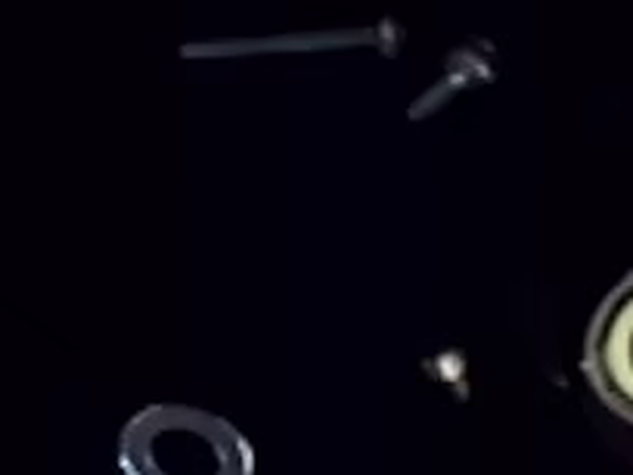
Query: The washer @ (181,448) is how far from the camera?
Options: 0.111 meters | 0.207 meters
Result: 0.207 meters
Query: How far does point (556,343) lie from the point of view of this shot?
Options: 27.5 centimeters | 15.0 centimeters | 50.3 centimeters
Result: 15.0 centimeters
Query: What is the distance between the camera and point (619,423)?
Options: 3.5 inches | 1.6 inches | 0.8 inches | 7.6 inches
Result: 7.6 inches
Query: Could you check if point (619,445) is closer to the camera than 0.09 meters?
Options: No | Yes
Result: No
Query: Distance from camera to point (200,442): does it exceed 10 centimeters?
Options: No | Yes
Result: Yes
